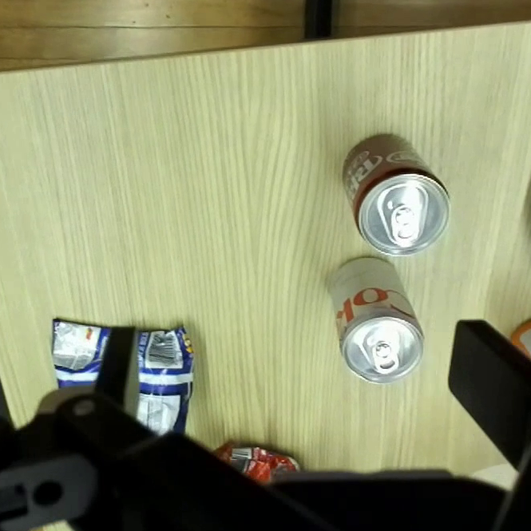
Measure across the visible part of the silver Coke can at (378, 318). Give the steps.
Real size ~ 5.4 cm
Endpoints: (338, 334), (411, 306)
Apparent size = sqrt((411 - 338)**2 + (334 - 306)**2) = 78 px
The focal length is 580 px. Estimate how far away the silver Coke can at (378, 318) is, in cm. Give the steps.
Depth = focal length * real size / apparent size = 580 * 5.4 / 78 = 40.2 cm
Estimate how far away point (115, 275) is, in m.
0.526
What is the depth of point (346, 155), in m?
0.450
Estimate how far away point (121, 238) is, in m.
0.509
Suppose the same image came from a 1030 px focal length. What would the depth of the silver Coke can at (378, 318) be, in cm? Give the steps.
Depth = focal length * real size / apparent size = 1030 * 5.4 / 78 = 71.3 cm
